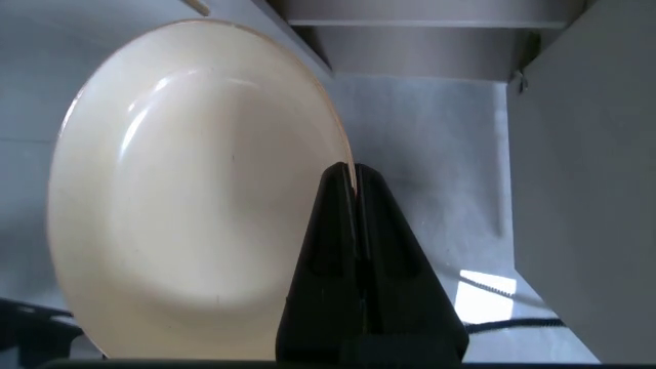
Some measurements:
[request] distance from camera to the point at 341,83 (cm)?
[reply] 91.3 centimeters
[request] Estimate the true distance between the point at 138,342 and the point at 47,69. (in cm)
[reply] 68.5 centimeters
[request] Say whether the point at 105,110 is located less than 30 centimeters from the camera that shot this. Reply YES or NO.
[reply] YES
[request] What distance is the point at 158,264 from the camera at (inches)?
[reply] 6.8 inches
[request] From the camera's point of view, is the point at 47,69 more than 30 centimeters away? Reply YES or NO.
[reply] YES
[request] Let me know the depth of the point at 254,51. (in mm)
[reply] 145 millimeters
